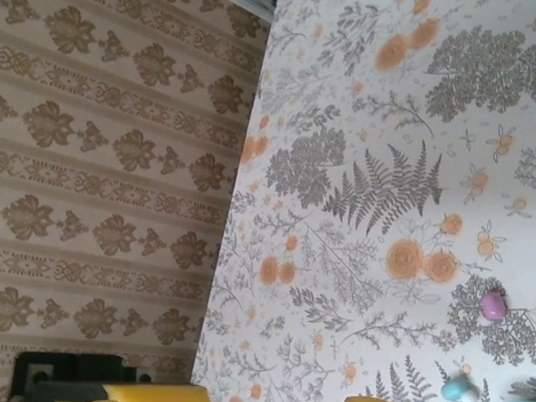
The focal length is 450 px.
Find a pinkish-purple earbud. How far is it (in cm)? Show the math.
Pixel: (493, 306)
Opposite edges: (493, 291), (493, 321)
Apparent span = 321 - 291 = 30 px
Physical span ≈ 2.3 cm
Distance = focal length * physical span / apparent span = 450 * 2.3 / 30 = 34.5 cm
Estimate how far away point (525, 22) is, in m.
0.376
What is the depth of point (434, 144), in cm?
43.1
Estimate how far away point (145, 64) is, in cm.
71.7
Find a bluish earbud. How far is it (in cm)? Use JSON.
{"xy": [455, 390], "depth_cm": 36.5}
